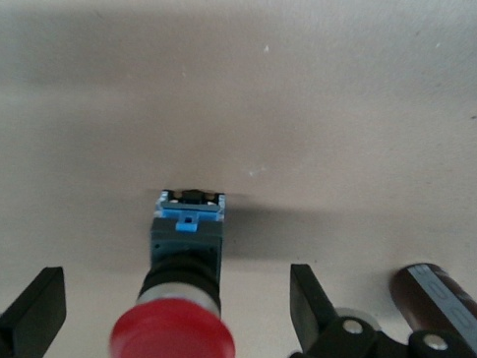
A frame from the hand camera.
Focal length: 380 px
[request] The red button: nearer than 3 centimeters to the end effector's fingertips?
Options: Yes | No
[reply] No
